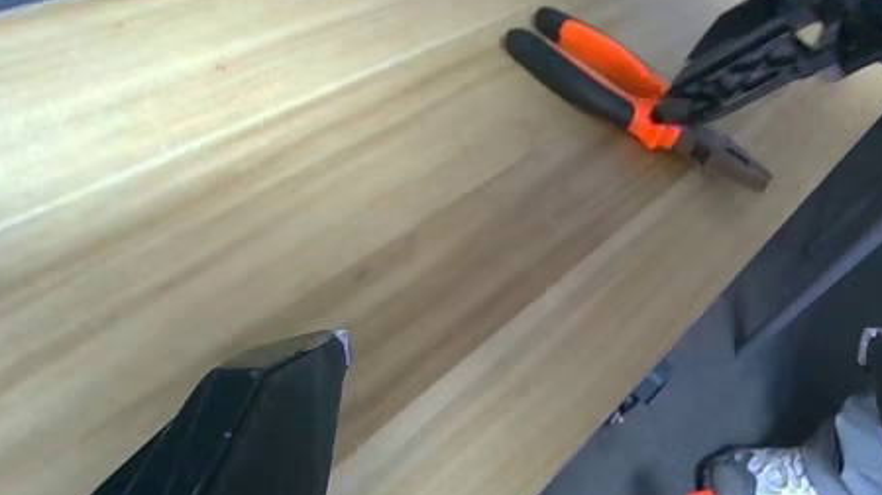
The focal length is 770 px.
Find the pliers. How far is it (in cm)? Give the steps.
Location: (582, 61)
Edges: (527, 30), (767, 180)
Size in pixels = √((767 - 527)² + (180 - 30)²) = 283 px
Physical size ≈ 15.0 cm
Distance from the camera = focal length · physical size / size in pixels = 770 · 15.0 / 283 = 40.8 cm
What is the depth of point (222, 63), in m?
0.338
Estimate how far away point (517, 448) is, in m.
0.277
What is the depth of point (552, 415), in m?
0.290
